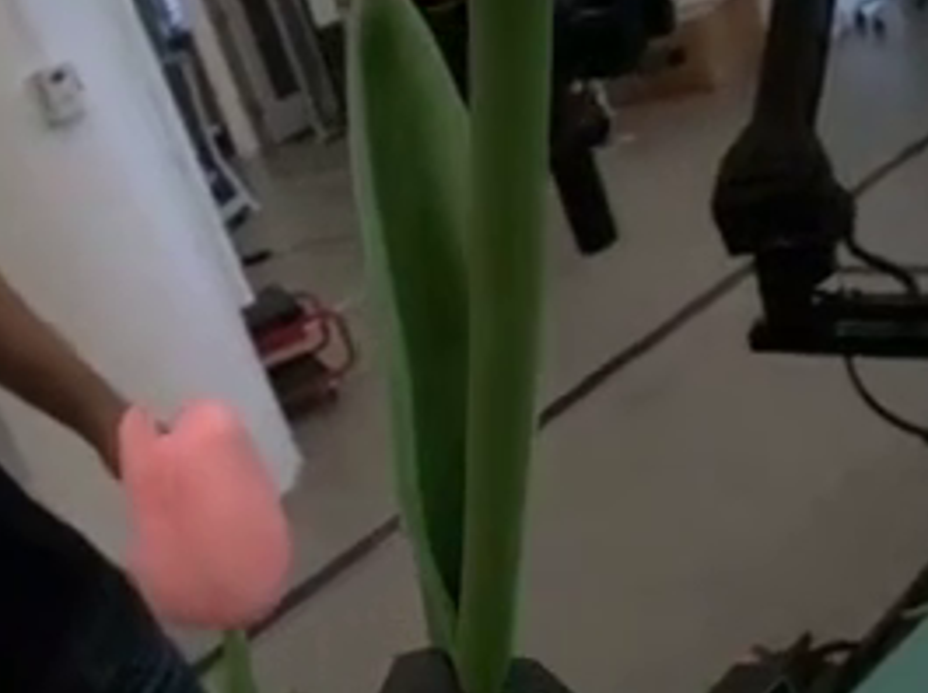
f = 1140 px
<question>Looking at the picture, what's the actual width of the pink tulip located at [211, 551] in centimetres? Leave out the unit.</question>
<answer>3.1</answer>
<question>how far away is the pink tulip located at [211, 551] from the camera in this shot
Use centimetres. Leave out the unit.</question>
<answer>22.2</answer>
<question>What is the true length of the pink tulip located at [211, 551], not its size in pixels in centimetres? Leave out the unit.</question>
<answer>4.3</answer>
